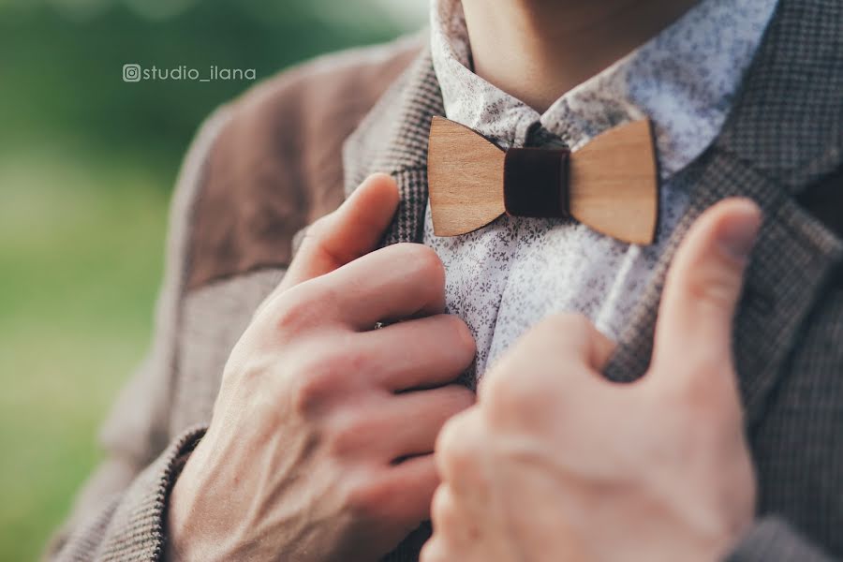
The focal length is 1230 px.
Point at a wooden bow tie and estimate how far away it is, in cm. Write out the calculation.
Position in the image: (545, 181)
Edge pixels: (427, 177), (658, 186)
Size in the image = sqrt((658 - 427)^2 + (186 - 177)^2) = 231 px
Actual size: about 10.6 cm
Distance = focal length * actual size / size in the image = 1230 * 10.6 / 231 = 56.4 cm
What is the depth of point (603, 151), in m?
0.542
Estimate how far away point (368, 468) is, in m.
0.575
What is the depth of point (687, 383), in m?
0.474
